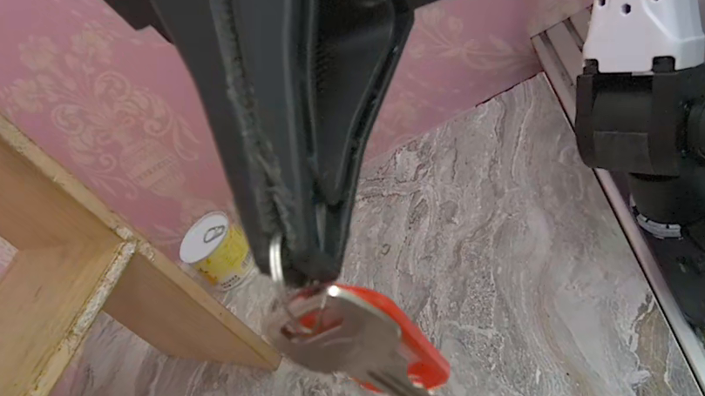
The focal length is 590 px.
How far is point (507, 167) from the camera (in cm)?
61.4
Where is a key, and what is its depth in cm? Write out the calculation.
Pixel: (334, 333)
Opposite edges: (362, 383), (392, 317)
Size in pixels = sqrt((392 - 362)^2 + (383 - 317)^2) = 72 px
Actual size ≈ 1.4 cm
Depth = focal length * actual size / size in pixels = 590 * 1.4 / 72 = 11.5 cm
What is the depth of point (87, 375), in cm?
80.6
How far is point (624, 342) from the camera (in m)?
0.440
